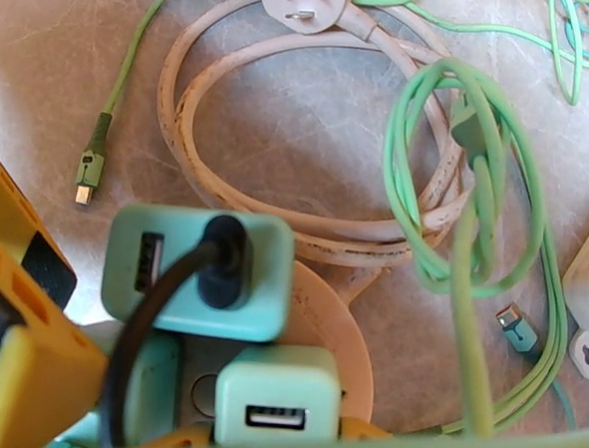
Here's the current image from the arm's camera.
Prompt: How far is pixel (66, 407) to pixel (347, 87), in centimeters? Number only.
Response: 15.5

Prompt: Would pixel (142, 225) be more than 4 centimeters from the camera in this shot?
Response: yes

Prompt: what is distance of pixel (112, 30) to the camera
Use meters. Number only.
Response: 0.175

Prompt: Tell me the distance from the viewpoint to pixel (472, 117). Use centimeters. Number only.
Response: 10.2

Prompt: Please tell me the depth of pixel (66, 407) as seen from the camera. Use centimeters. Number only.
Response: 6.4

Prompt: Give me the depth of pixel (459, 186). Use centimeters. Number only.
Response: 16.3

